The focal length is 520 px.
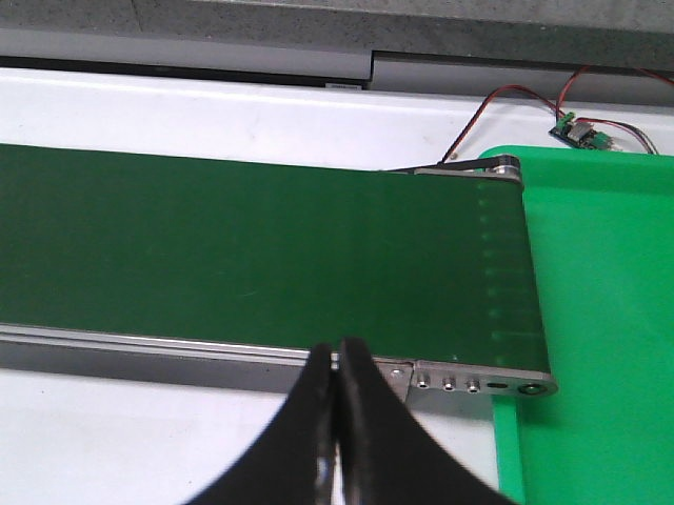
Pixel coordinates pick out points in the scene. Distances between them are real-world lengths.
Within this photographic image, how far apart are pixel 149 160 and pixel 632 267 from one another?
1.260 ft

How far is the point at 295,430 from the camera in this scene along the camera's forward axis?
7.7 cm

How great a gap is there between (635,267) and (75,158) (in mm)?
441

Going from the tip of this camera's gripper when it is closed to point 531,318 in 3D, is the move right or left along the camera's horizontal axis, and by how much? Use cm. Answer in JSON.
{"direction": "right", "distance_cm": 11.6}

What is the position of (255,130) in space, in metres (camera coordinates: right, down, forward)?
(-0.077, -0.108, 0.514)

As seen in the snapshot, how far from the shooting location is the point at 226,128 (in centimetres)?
51.5

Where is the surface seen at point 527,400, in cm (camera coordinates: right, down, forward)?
(12.9, 10.7, 34.8)

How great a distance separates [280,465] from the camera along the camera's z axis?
6.8 centimetres

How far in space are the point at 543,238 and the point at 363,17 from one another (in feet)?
0.830

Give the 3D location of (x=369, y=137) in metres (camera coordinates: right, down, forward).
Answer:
(0.035, -0.101, 0.509)

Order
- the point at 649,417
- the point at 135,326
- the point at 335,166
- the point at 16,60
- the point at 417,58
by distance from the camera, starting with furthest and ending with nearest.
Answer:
the point at 16,60 > the point at 417,58 > the point at 335,166 > the point at 649,417 > the point at 135,326

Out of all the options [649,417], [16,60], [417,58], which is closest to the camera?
[649,417]

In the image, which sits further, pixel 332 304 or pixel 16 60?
pixel 16 60

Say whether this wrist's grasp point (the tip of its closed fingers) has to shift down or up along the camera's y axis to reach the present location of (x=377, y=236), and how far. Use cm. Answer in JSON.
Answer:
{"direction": "up", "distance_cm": 3.5}

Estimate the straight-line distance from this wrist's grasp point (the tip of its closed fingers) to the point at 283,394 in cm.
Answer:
25.5

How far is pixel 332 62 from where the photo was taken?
542mm

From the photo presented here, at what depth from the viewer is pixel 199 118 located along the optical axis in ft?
1.720

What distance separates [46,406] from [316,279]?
7.85 inches

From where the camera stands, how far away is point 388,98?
0.545m

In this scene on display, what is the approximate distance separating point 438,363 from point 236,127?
12.82 inches

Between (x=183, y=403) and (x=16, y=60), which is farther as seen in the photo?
(x=16, y=60)

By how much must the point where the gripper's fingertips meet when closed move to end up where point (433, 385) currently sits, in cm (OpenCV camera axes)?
(5.5, 5.3, 18.8)

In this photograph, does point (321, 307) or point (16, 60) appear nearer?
point (321, 307)

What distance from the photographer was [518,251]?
0.344 m

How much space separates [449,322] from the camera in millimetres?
313

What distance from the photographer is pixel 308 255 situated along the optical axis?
0.343 m

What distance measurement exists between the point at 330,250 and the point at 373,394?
0.258 m
